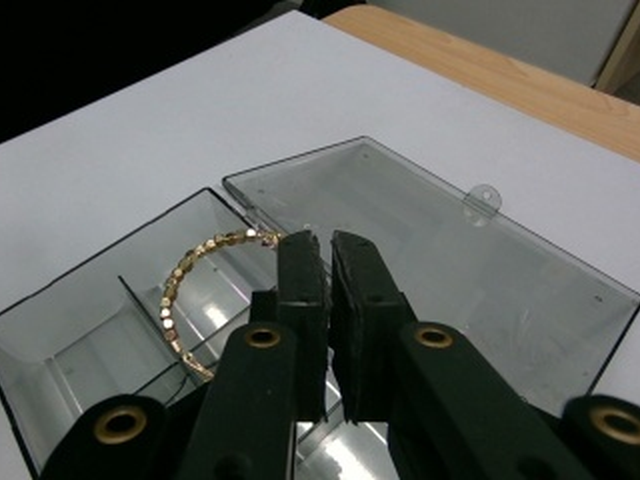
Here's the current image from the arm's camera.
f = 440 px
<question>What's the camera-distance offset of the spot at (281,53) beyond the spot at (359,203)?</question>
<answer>~12 centimetres</answer>
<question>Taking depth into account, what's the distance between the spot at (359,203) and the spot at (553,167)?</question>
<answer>~13 centimetres</answer>
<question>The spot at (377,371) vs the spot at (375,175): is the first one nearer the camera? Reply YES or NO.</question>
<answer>YES</answer>
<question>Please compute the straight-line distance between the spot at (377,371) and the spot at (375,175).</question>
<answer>~22 centimetres</answer>
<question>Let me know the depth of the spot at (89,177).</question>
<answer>~29 centimetres</answer>
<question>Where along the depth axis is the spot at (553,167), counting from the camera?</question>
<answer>~29 centimetres</answer>
